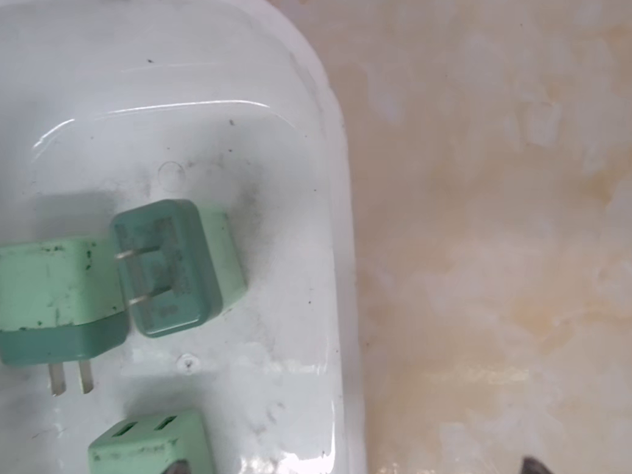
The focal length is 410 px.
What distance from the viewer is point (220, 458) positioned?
190 millimetres

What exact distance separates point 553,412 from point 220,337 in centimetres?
15.1

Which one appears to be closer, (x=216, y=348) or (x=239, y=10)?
(x=239, y=10)

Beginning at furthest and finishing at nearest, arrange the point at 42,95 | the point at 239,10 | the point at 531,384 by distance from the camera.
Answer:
the point at 42,95 → the point at 531,384 → the point at 239,10

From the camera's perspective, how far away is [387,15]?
0.174 meters

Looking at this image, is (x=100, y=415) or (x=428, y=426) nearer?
(x=428, y=426)

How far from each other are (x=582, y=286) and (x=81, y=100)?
8.96 inches

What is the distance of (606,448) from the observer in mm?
161

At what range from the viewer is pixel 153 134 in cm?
19.2

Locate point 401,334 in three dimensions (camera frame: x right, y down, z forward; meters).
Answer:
(0.038, 0.040, 0.175)

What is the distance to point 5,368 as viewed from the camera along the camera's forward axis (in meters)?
0.189

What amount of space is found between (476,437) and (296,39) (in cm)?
16.2

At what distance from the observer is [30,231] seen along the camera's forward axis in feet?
0.664

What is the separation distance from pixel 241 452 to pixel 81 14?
6.54 inches

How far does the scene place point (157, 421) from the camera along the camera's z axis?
0.184 metres

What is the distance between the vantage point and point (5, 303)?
173mm

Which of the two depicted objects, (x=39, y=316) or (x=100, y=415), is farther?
(x=100, y=415)

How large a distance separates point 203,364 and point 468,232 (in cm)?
13.1

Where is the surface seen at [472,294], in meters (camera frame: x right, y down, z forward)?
(0.068, 0.023, 0.170)

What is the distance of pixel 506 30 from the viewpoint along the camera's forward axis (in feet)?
0.544

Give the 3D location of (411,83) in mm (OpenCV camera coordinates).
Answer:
(41, -60, 173)

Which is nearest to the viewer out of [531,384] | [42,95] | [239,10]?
[239,10]

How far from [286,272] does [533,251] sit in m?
0.107
